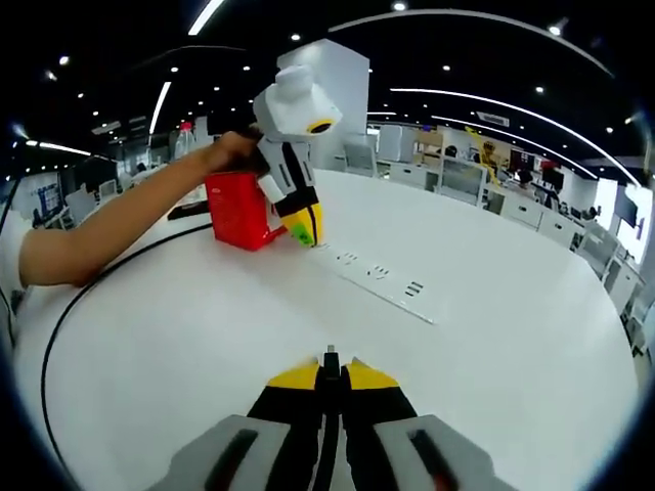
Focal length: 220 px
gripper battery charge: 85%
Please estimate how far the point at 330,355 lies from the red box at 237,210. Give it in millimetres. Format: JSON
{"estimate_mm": 196}

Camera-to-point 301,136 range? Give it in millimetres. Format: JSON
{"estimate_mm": 209}

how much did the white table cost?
Can't tell from the photo.

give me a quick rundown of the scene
A hand on the left is holding a white, black and yellow handheld device next to a red object on a white table. A flat white strip with dark slots lies on the tabletop, and a gripper with yellow-marked fingers is at the bottom edge. Behind it is an open office with desks, chairs and ceiling lights.

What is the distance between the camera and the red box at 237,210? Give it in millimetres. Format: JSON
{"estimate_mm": 235}

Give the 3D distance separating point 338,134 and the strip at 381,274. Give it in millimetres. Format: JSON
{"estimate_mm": 2792}

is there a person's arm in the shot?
Yes, on the left.

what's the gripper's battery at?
The gripper's battery is at 85%.

